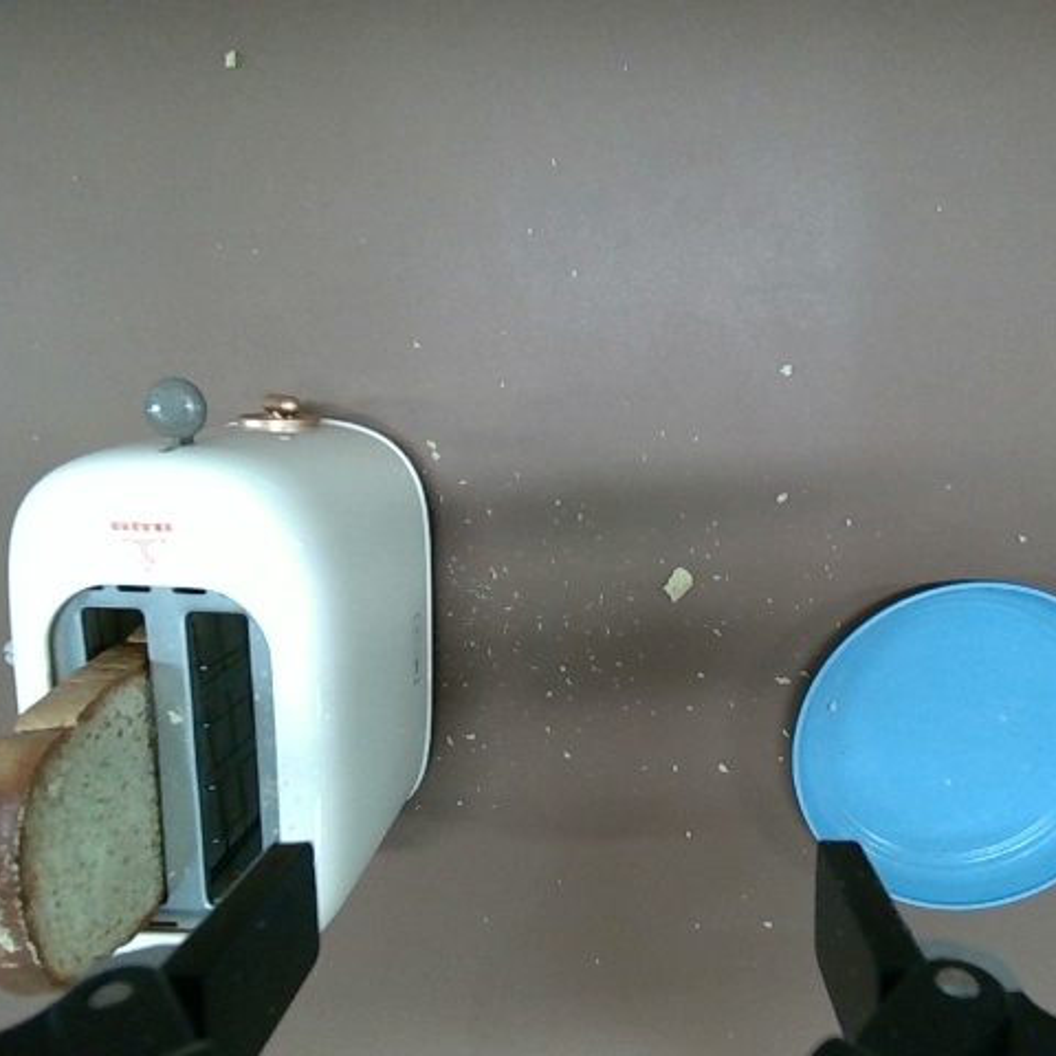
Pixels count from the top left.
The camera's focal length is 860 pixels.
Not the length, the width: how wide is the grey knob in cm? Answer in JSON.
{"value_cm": 2.3}

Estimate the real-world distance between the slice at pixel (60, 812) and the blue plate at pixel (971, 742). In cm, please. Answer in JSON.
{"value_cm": 44.8}

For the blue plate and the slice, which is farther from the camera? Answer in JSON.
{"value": "blue plate"}

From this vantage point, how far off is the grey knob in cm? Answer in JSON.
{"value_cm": 32.9}

